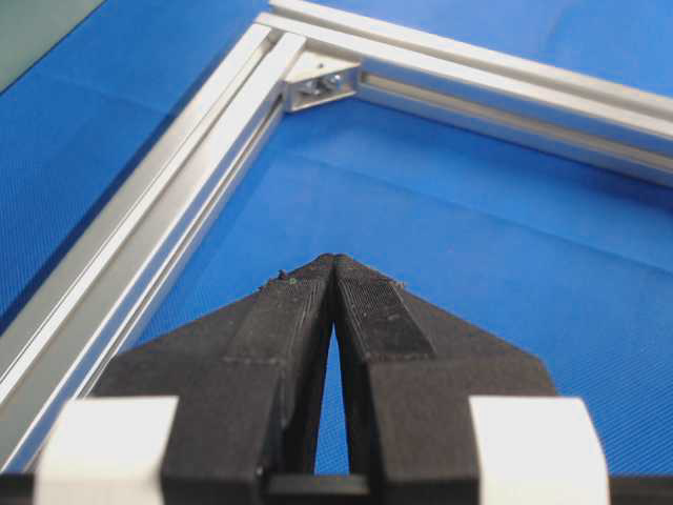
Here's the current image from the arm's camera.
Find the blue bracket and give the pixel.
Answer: I can't answer that: there isn't a blue bracket in the photo.
